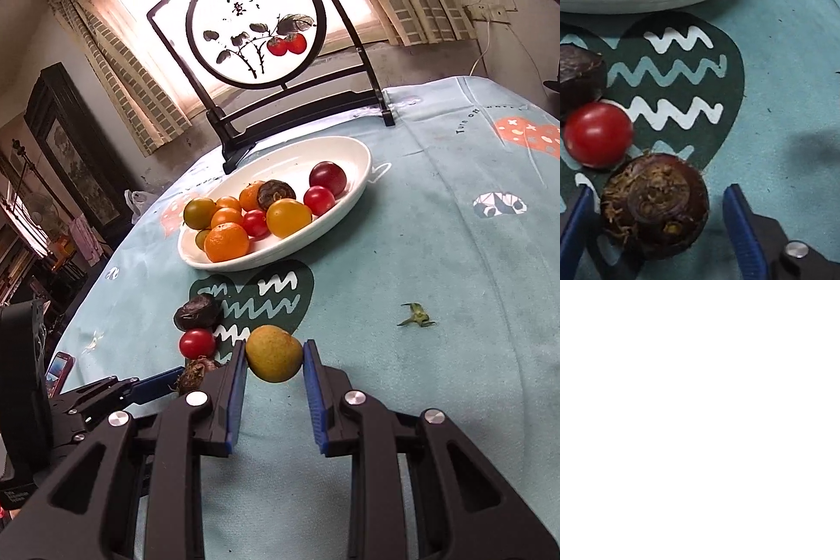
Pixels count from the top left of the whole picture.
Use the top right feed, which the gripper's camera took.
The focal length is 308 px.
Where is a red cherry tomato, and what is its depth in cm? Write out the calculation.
Location: (598, 134)
Endpoints: (580, 164), (614, 104)
Size in pixels = √((614 − 580)² + (164 − 104)²) = 69 px
Actual size ≈ 2.8 cm
Distance = focal length × actual size / size in pixels = 308 × 2.8 / 69 = 12.5 cm
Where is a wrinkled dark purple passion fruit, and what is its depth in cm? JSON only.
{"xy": [561, 84], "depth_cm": 12.3}
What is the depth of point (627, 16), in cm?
19.2
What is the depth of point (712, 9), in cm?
21.2
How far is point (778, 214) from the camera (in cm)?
13.1
